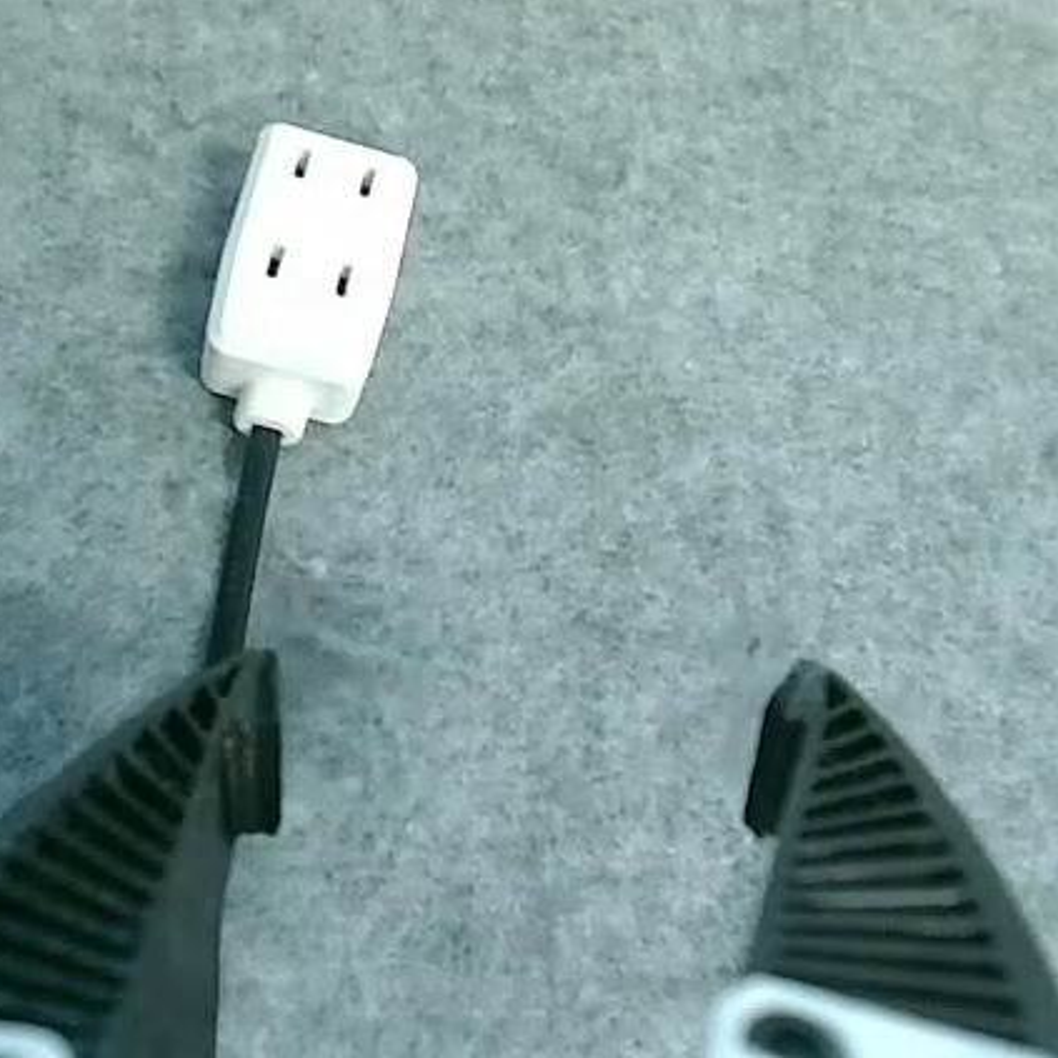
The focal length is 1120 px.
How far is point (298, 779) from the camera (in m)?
0.175
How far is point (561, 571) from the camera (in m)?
0.200
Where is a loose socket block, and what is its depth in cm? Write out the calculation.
Position in the image: (311, 278)
Edges: (218, 263), (389, 311)
Size in the image = √((389 - 218)² + (311 - 263)²) = 178 px
True size ≈ 3.1 cm
Depth = focal length × true size / size in the image = 1120 × 3.1 / 178 = 19.5 cm
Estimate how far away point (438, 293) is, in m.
0.221
